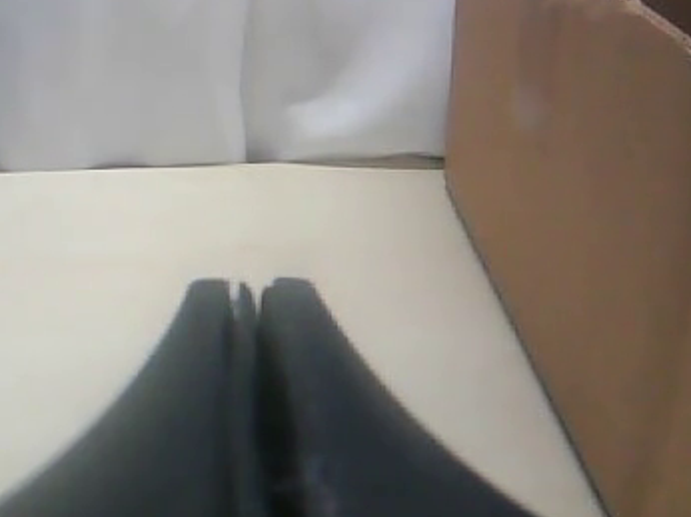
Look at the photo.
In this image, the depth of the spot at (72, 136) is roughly 27.0 in.
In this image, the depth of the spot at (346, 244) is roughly 23.7 in.
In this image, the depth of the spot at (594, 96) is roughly 14.5 in.
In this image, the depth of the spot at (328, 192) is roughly 26.1 in.
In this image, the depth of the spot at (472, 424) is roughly 18.2 in.
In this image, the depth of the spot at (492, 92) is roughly 20.1 in.
